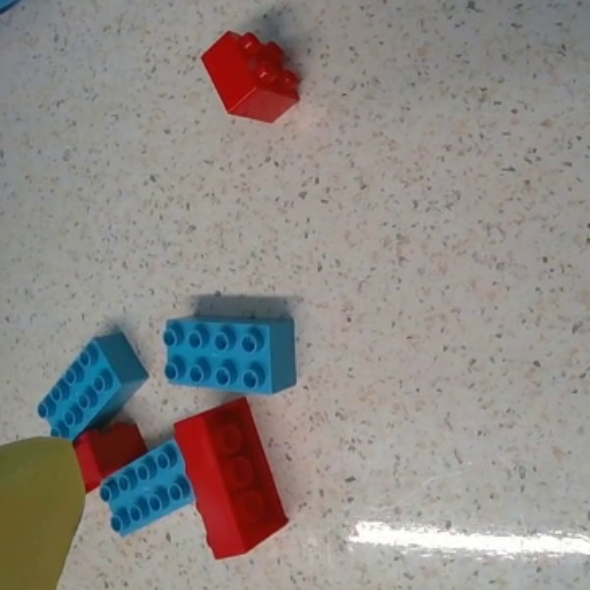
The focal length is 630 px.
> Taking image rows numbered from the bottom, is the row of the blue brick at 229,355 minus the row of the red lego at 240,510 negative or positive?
positive
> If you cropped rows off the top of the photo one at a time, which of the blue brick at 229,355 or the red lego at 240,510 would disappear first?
the blue brick
